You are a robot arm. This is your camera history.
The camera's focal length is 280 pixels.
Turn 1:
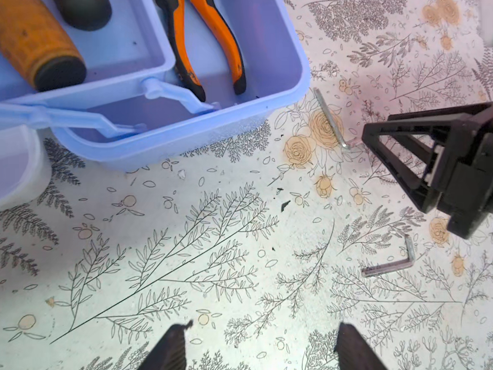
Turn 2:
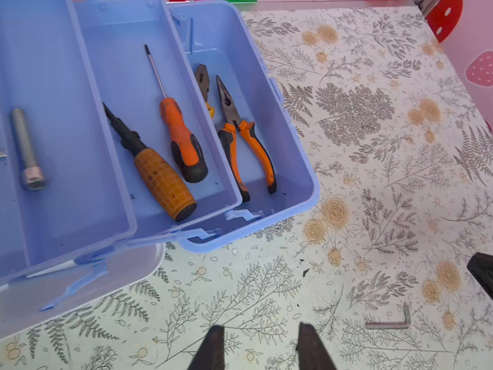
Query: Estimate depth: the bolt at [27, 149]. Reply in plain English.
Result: The bolt at [27, 149] sits about 20.7 cm away.
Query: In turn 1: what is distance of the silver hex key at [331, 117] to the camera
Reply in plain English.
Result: Maybe 27.5 cm.
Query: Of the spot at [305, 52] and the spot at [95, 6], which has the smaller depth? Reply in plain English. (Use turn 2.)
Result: It's the spot at [95, 6].
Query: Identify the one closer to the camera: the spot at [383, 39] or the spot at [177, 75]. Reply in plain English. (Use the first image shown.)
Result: I'd say the spot at [177, 75].
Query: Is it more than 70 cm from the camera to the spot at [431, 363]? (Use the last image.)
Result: No.
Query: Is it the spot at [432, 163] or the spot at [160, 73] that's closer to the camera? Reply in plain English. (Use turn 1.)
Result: Should be the spot at [160, 73].
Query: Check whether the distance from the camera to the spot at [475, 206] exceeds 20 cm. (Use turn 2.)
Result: Yes.
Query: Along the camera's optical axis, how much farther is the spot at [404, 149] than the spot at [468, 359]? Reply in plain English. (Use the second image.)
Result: Something like 8.9 cm.
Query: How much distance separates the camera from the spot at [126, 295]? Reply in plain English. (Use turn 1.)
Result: 20.3 cm, roughly.
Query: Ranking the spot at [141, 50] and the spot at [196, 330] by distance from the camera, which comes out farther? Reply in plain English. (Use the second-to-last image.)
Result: The spot at [196, 330] is the more distant one.
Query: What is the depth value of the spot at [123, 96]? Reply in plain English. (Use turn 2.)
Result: The depth is 28.0 cm.
